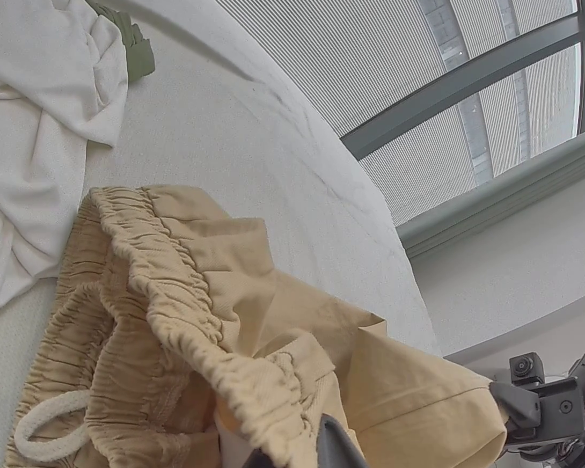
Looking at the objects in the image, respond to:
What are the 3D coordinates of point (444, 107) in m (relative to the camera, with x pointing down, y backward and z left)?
(-0.645, -1.224, -0.737)

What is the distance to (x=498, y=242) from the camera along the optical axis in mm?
1722

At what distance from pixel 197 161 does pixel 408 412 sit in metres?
0.278

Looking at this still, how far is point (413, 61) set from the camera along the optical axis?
45.84 inches

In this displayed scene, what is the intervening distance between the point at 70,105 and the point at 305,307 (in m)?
0.215

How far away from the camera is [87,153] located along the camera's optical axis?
165 millimetres

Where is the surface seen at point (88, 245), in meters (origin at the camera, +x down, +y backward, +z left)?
(0.003, -0.122, 0.103)

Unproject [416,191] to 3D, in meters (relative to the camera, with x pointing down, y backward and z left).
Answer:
(-0.283, -1.690, -0.789)

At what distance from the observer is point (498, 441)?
0.381ft

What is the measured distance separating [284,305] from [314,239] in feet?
0.708

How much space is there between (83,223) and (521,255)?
2.265 meters

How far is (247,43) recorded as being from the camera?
2.315 feet

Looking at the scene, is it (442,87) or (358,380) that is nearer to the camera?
(358,380)

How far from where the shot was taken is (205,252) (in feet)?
0.346

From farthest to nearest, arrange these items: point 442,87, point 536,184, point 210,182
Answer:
point 536,184
point 442,87
point 210,182

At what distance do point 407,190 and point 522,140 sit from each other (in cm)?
83.9

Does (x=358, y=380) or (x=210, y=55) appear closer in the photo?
(x=358, y=380)

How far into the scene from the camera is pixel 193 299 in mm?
85

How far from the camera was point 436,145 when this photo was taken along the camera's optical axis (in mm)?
1428

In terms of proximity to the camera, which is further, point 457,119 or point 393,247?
point 457,119

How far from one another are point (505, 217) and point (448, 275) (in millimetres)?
617

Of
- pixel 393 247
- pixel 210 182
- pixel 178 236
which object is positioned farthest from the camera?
pixel 393 247

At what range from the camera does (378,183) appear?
1.607m
